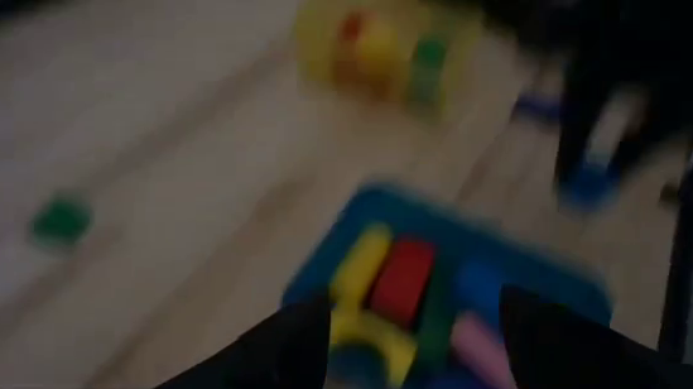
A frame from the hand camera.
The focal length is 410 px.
- If a robot asked for the rightmost of the green block @ (62,221) and the red block @ (400,283) picked the green block @ (62,221), did it make a mistake?
- yes
- If a cloth were dragged sideways across the view toward the left, which would be the final one it met, the red block @ (400,283) or the green block @ (62,221)?
- the green block
